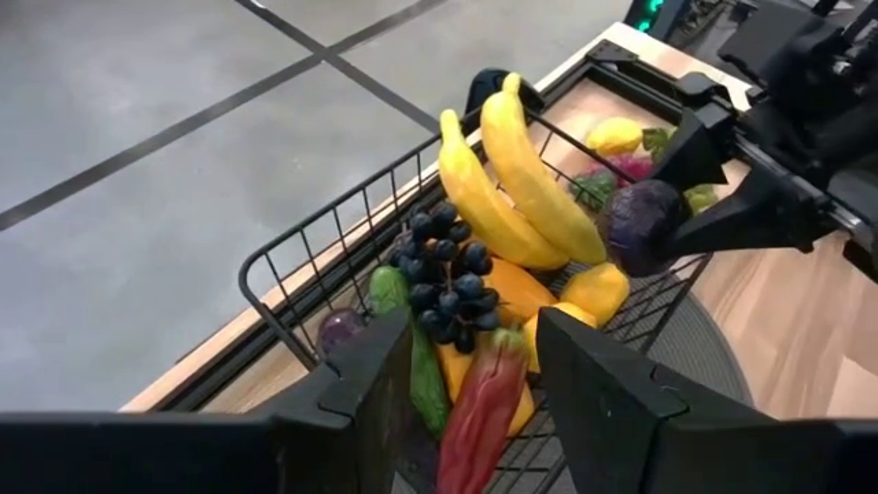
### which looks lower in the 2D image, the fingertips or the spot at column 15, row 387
the spot at column 15, row 387

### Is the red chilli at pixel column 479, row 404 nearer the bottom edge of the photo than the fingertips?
yes

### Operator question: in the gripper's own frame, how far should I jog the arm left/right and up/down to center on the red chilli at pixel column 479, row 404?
right: 14 mm; down: 141 mm

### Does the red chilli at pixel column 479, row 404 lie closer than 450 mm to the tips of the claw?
yes

